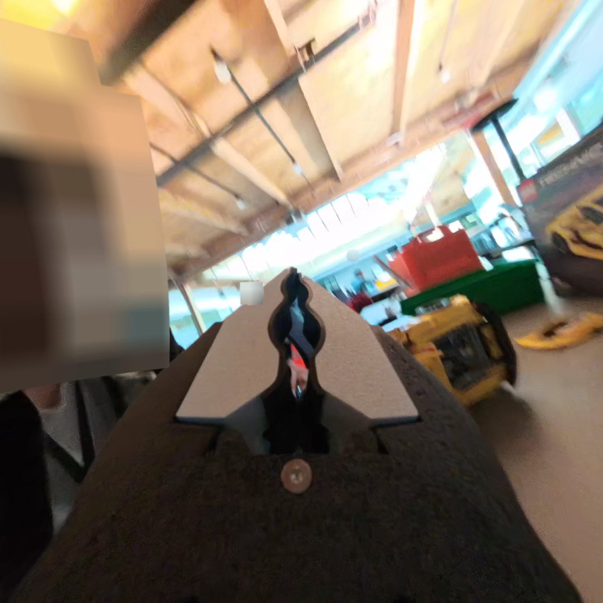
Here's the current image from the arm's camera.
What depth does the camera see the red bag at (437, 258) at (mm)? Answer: Approximately 1125 mm.
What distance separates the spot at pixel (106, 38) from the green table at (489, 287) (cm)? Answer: Approximately 253.5 cm.
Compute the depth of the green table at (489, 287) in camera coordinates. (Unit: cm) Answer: Approximately 56.9 cm.
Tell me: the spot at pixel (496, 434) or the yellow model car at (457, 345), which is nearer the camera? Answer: The spot at pixel (496, 434).
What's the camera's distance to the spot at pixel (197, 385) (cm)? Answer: Approximately 7.2 cm.
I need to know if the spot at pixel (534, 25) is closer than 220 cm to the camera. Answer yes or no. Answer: No.
